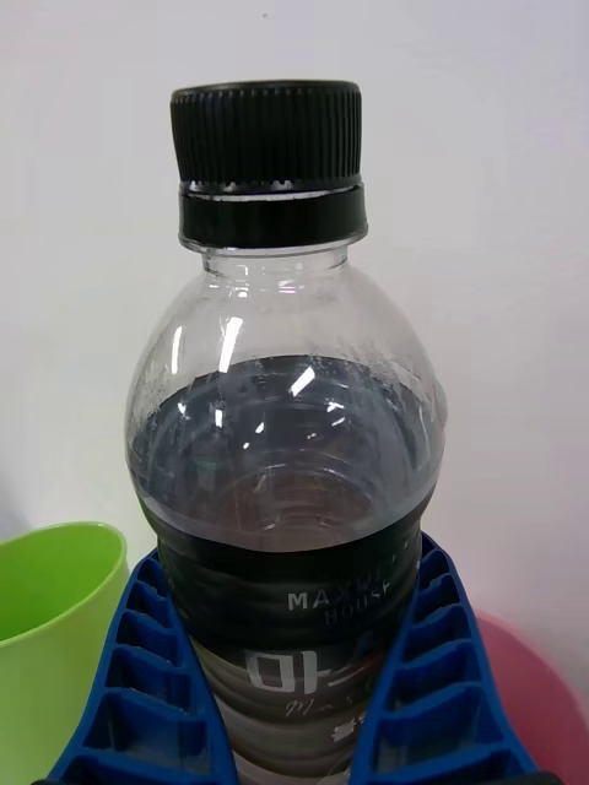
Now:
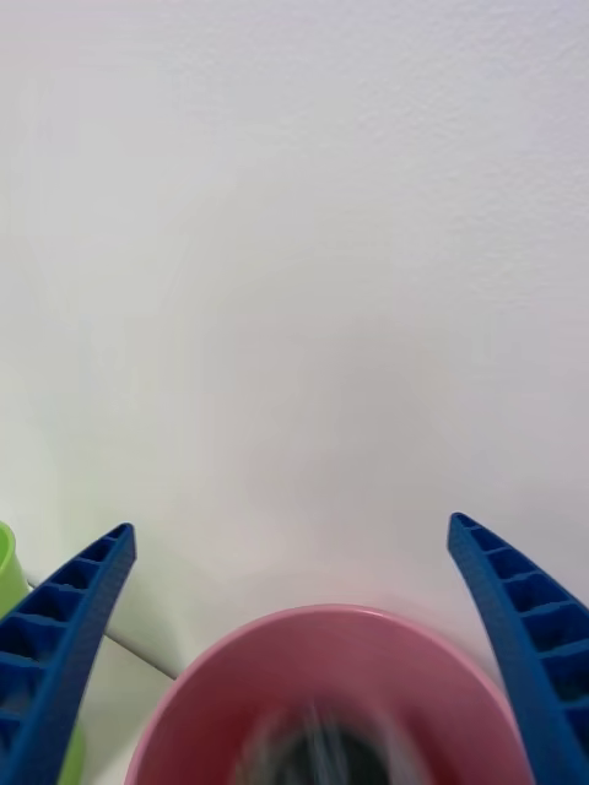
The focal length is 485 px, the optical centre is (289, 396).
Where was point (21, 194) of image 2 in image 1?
[148, 253]
